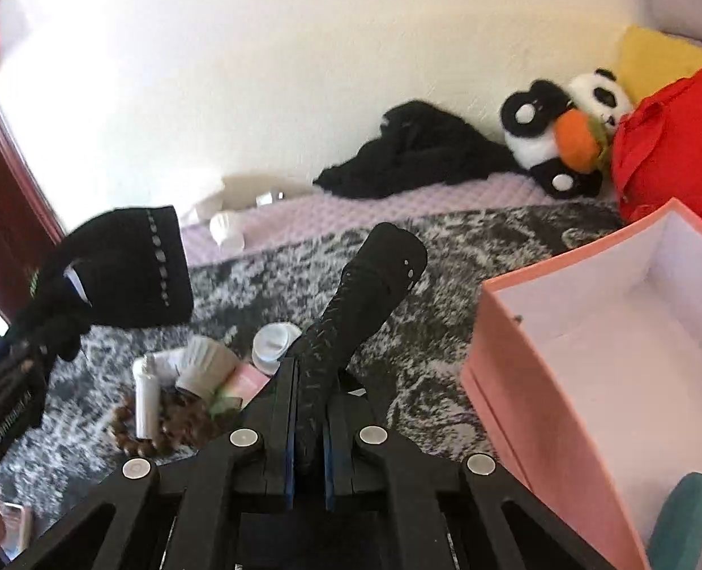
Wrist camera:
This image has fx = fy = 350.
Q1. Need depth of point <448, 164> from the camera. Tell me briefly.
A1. The camera sees point <448, 164> at a depth of 0.548 m.

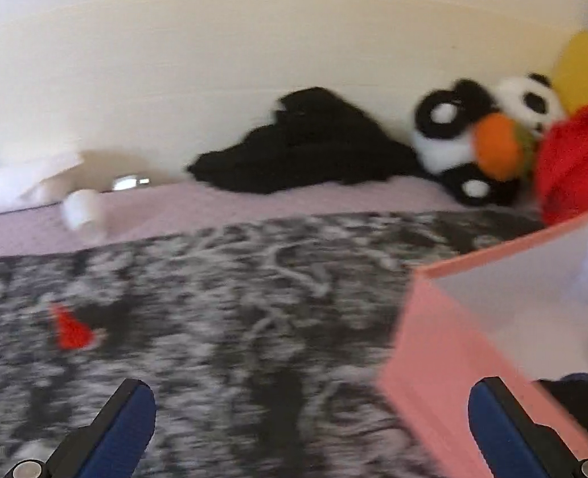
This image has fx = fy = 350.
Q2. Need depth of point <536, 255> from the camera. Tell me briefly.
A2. The camera sees point <536, 255> at a depth of 0.310 m.

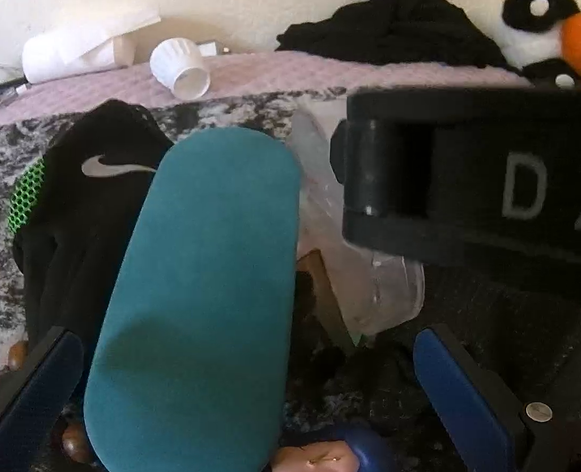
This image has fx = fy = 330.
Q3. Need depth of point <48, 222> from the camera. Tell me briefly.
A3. The camera sees point <48, 222> at a depth of 0.151 m.

